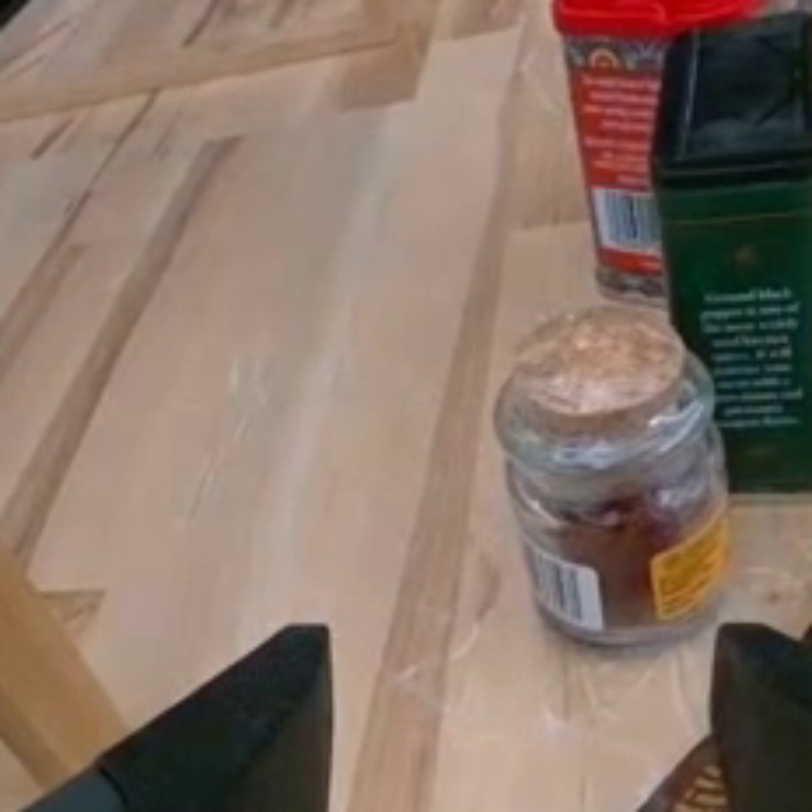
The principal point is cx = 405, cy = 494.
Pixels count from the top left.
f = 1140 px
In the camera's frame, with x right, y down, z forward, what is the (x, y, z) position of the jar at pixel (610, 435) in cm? (3.5, -1.1, 19.3)
